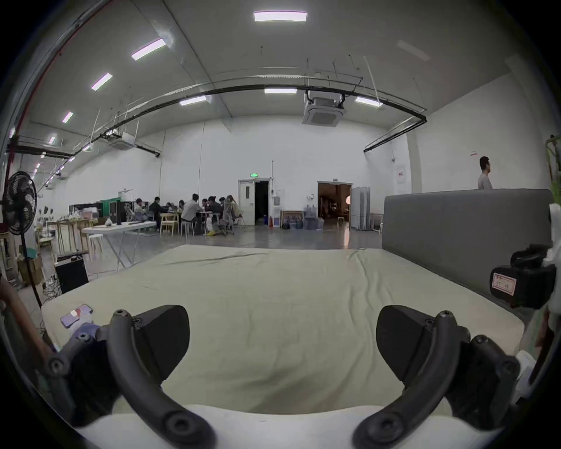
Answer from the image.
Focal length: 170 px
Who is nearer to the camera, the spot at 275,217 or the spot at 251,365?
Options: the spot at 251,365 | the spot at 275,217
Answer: the spot at 251,365
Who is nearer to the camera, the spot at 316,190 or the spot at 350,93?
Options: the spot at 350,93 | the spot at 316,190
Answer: the spot at 350,93
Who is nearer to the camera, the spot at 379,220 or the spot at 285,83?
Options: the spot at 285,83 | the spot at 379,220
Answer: the spot at 285,83
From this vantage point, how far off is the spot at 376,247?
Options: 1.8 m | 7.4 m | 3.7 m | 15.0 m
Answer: 3.7 m
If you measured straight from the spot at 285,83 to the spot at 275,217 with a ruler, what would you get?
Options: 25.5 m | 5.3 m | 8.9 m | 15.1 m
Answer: 5.3 m
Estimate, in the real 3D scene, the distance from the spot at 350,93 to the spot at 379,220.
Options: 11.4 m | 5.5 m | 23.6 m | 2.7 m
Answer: 5.5 m
